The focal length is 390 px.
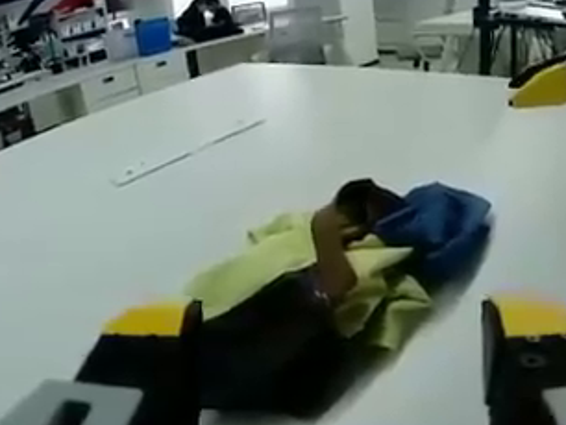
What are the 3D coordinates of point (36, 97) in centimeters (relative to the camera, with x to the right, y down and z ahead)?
(-153.7, -60.9, 196.2)

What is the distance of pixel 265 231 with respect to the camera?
0.368m

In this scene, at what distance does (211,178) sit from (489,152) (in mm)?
362

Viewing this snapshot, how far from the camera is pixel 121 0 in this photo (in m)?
4.702

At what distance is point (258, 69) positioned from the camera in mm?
1207

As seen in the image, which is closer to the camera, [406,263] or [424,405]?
[424,405]

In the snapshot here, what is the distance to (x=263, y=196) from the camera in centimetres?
44.3

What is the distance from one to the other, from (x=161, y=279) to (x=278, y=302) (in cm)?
15.2

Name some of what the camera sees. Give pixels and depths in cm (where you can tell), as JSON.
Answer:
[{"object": "crumpled garment", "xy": [317, 294], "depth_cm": 22.9}, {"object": "white table", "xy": [4, 261]}, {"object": "thin pale strip", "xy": [187, 150], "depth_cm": 61.1}]

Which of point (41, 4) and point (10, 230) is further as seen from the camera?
point (41, 4)

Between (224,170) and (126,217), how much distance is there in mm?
151

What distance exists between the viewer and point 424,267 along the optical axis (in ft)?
0.864

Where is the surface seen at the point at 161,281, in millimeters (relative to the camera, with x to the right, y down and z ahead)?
(-108, 64, 332)

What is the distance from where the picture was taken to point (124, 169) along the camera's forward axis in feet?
1.912

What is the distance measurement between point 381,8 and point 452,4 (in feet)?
6.828

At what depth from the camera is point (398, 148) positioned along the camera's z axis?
501 millimetres

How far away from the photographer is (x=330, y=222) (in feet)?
0.937

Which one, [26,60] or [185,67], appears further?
[26,60]
